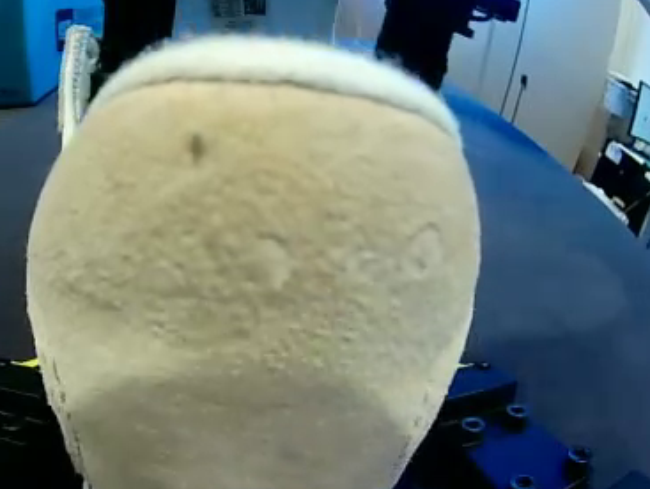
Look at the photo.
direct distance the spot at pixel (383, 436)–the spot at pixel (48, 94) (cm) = 46.5
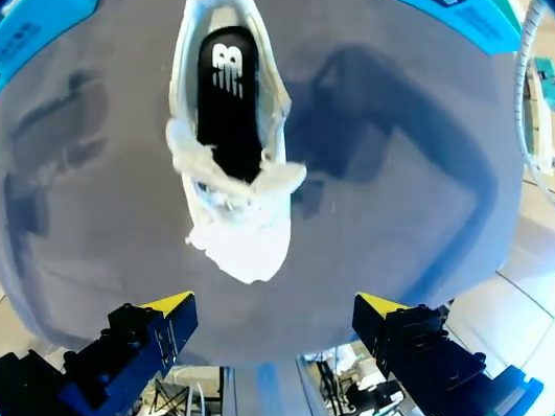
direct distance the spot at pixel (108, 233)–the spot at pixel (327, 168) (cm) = 30.1
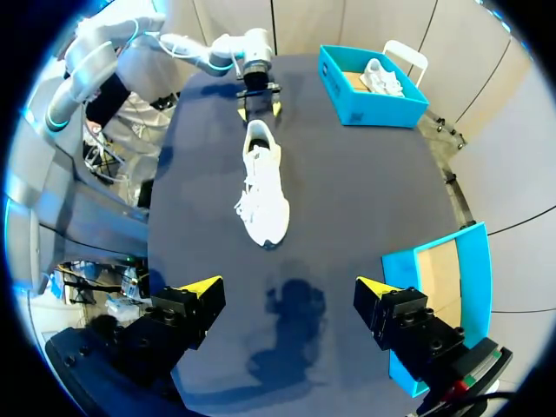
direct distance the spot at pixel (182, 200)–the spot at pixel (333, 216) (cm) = 41.9
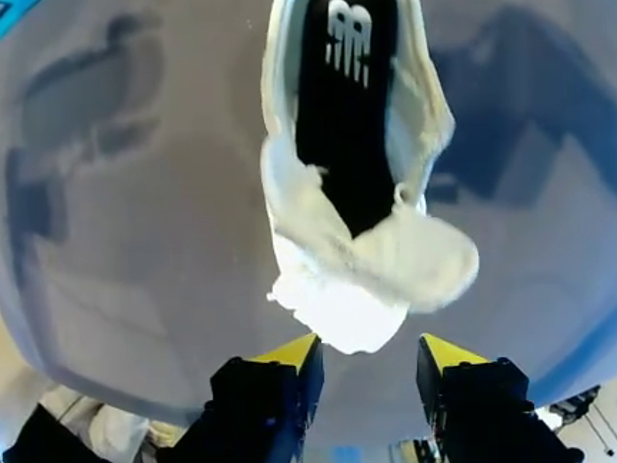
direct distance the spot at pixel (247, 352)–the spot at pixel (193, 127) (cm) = 22.2
